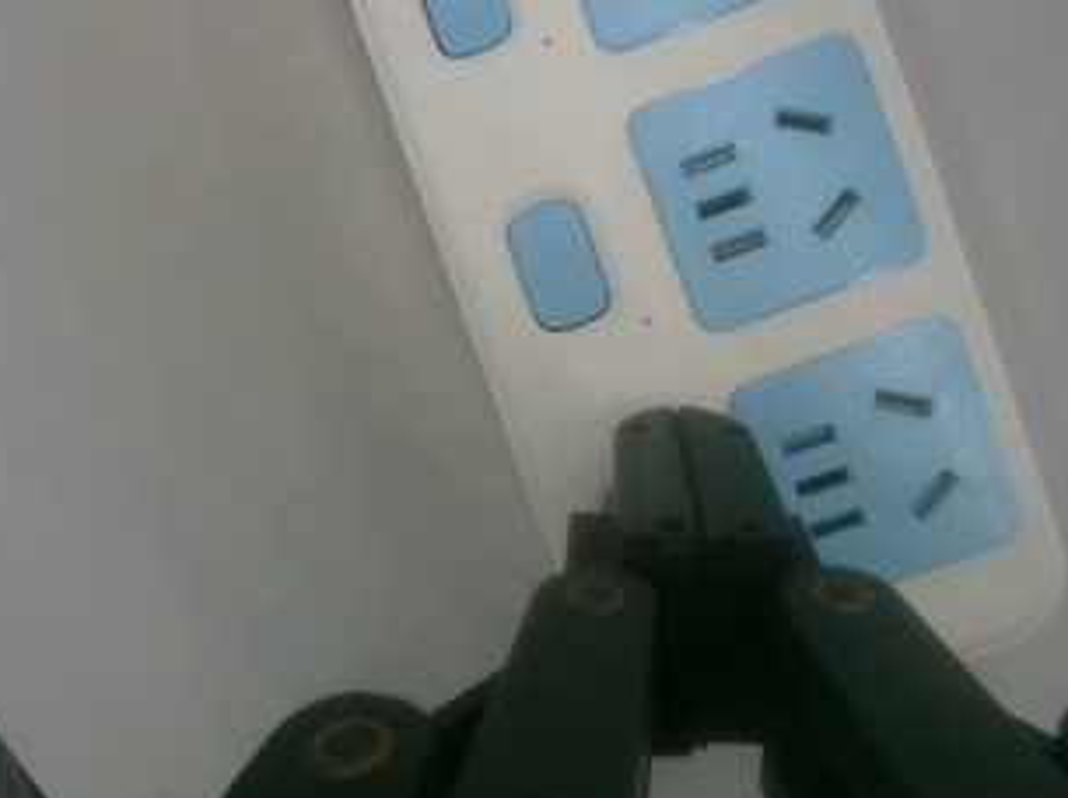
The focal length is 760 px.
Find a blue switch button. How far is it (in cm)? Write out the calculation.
Location: (555, 267)
Opposite edges: (535, 205), (579, 323)
Size in pixels = sqrt((579 - 535)^2 + (323 - 205)^2) = 126 px
True size ≈ 1.8 cm
Depth = focal length * true size / size in pixels = 760 * 1.8 / 126 = 10.9 cm
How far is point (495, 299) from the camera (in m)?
0.11
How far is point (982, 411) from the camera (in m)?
0.11
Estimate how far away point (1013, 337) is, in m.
0.13
